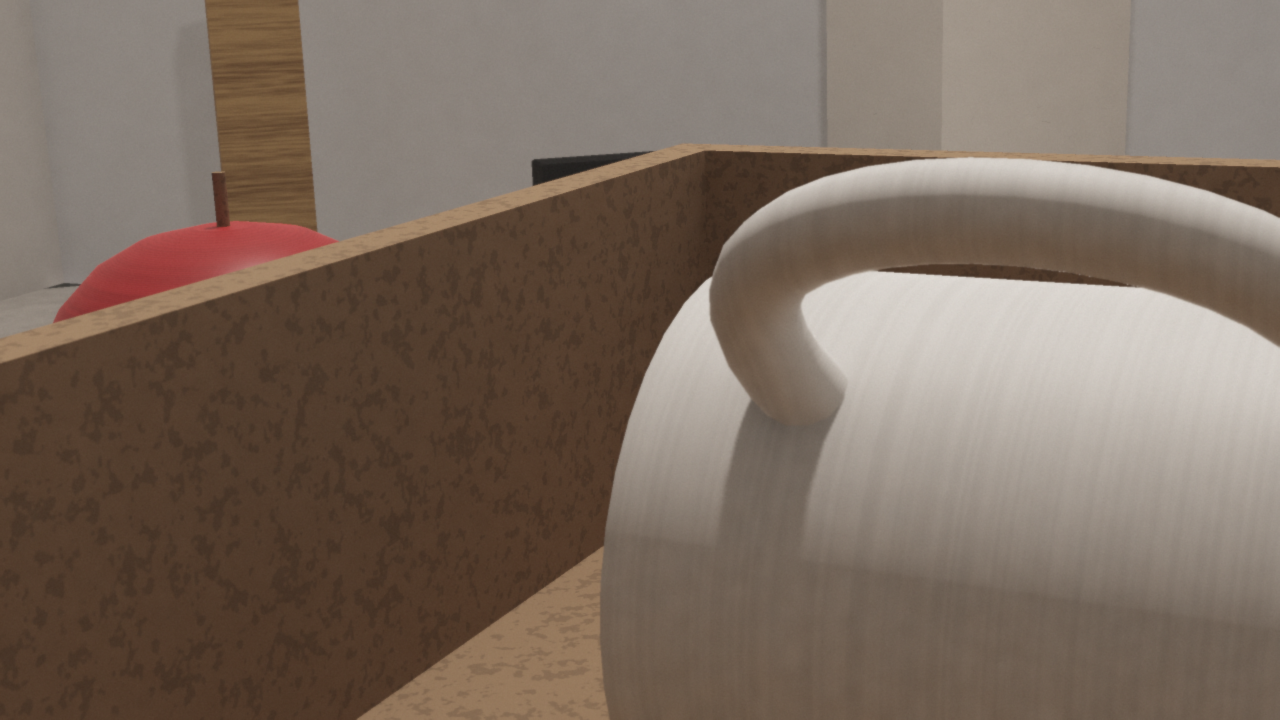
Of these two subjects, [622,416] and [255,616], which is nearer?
[255,616]

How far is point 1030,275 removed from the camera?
1.082ft

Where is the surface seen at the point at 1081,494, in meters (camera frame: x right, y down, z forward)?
(0.045, 0.014, 0.170)

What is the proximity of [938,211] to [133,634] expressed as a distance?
4.79 inches

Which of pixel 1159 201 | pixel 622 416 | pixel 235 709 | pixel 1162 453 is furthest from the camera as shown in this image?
pixel 622 416

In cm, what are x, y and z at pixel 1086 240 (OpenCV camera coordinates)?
(3.9, -1.1, 14.6)

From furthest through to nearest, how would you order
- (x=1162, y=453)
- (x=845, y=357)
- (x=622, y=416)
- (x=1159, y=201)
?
1. (x=622, y=416)
2. (x=845, y=357)
3. (x=1162, y=453)
4. (x=1159, y=201)

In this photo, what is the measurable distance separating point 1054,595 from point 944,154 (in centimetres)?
18.1

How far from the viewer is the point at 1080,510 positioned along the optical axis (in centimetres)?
17.0

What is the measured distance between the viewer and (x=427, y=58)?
3893 millimetres

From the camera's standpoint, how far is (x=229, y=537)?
0.228 m

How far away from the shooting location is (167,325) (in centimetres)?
21.4

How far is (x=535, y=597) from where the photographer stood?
30.4cm

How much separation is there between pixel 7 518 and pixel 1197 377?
0.135 meters

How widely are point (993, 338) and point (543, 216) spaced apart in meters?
0.127

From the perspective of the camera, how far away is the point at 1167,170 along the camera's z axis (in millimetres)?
313

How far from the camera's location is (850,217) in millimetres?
156

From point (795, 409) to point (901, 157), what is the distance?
163 mm

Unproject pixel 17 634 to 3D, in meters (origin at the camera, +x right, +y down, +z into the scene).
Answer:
(-0.074, 0.032, 0.196)

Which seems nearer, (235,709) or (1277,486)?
(1277,486)

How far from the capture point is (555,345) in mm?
305

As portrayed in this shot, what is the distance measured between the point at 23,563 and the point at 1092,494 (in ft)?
0.402
